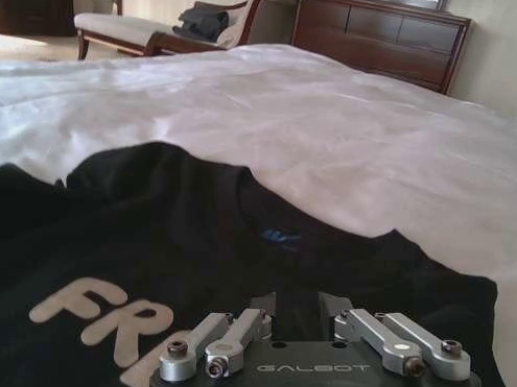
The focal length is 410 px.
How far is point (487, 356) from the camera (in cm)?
26.0
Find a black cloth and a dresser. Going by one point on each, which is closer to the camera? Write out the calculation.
Black cloth: at (204, 24), depth ≈ 313.7 cm
Dresser: at (413, 45), depth ≈ 260.1 cm
Comparison: 260.1 < 313.7
Closer to the camera: dresser
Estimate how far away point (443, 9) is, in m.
2.855
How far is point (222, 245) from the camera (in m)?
0.329
